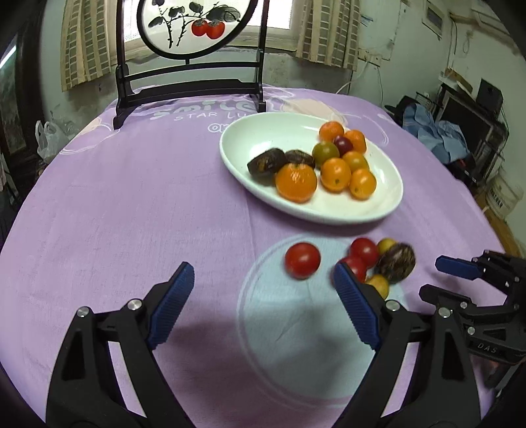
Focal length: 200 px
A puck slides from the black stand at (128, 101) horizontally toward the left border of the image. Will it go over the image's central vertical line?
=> No
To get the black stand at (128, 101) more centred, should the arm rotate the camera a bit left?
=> Yes
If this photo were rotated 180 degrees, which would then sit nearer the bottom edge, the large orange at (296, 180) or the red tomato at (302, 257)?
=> The large orange
